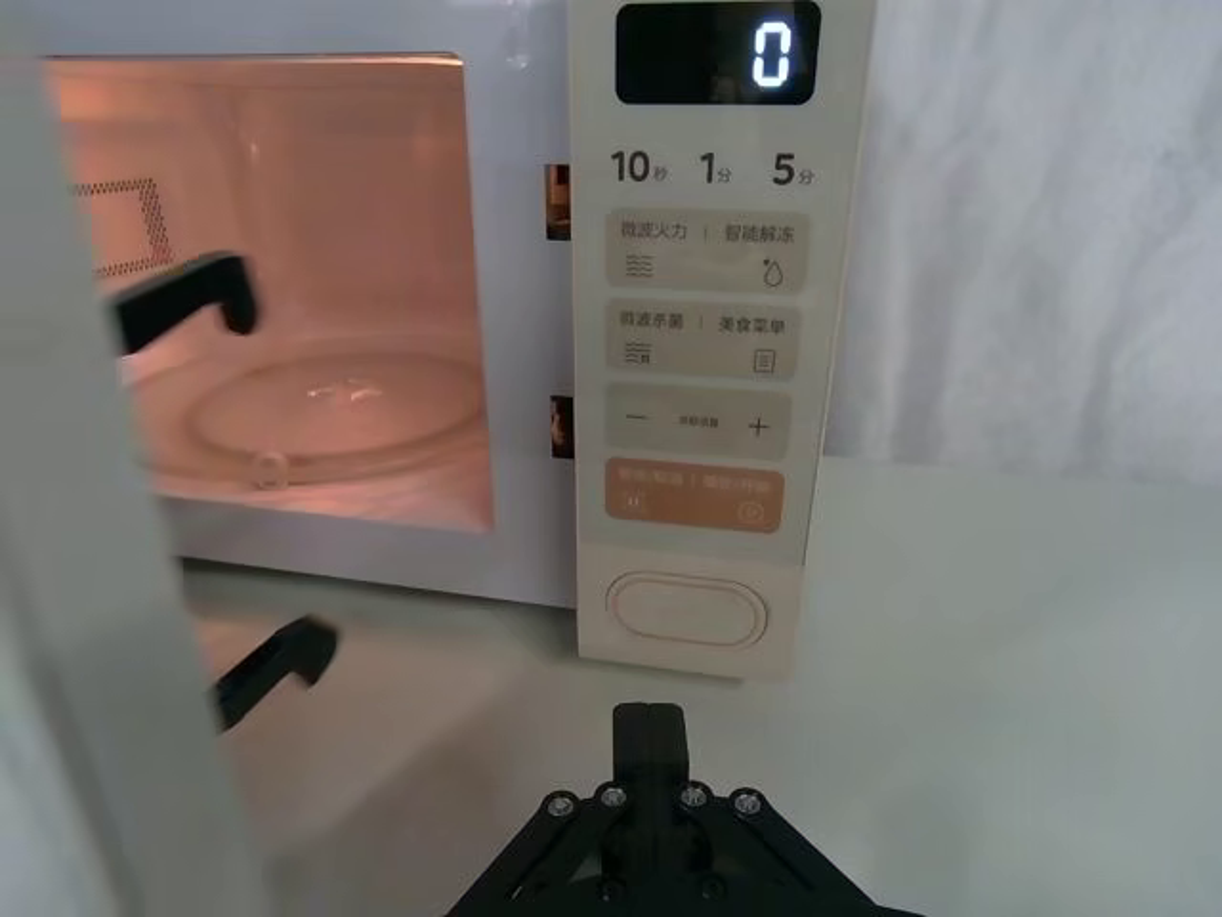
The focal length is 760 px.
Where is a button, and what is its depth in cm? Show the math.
Pixel: (659, 606)
Endpoints: (609, 599), (766, 619)
Size in pixels = sqrt((766 - 609)^2 + (619 - 599)^2) = 158 px
Physical size: about 5.6 cm
Distance = focal length * physical size / size in pixels = 760 * 5.6 / 158 = 26.9 cm
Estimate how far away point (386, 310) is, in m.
0.567
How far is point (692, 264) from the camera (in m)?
0.218
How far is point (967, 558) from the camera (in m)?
0.381
